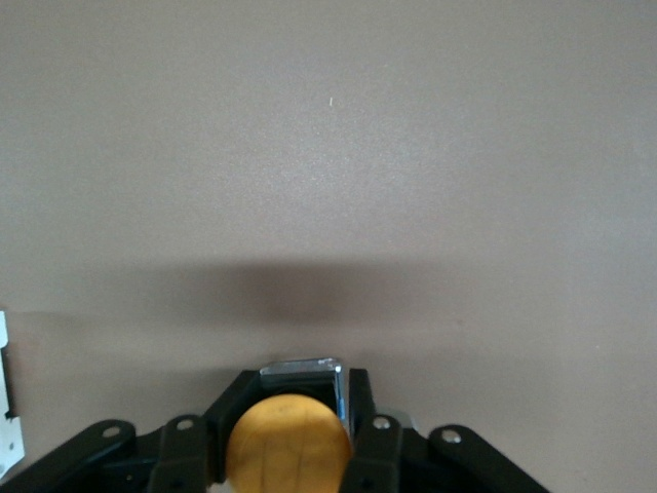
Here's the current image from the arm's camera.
| Euclidean distance the yellow button at 288,447 to pixel 164,39 | 18.2 centimeters. |
| range pixel 556,163 to pixel 284,309 | 15.3 centimeters. |
| pixel 556,163 or the yellow button at 288,447 in front | The yellow button at 288,447. |
